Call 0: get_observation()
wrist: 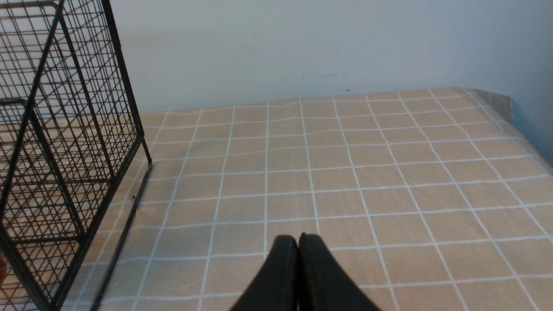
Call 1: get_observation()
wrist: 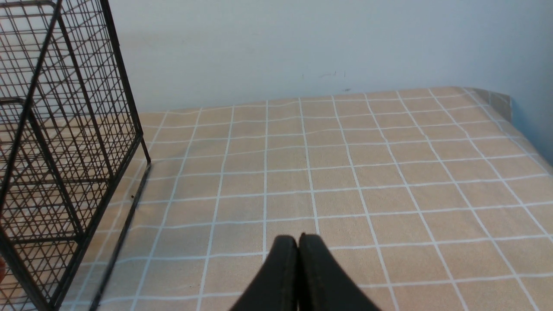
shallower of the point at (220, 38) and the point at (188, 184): the point at (188, 184)
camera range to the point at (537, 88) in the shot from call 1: 0.618 metres
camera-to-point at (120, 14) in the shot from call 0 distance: 0.512 metres
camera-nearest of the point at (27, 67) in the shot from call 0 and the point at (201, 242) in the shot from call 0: the point at (201, 242) in the shot from call 0
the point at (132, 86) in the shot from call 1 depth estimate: 0.572 metres
